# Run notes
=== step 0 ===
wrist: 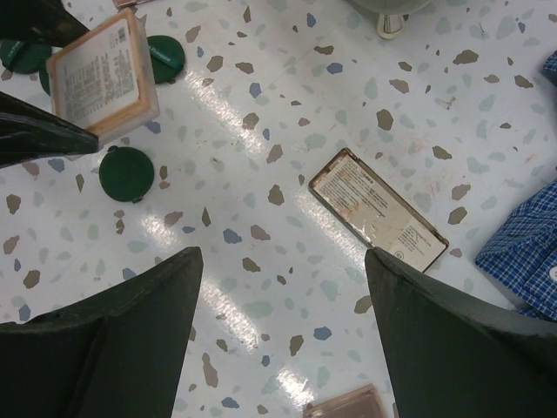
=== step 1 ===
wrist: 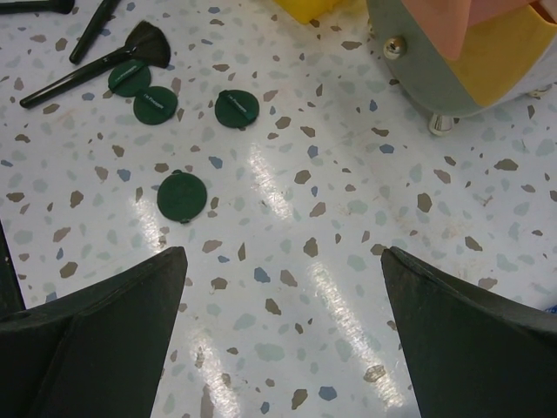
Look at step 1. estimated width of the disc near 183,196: 5.4 cm
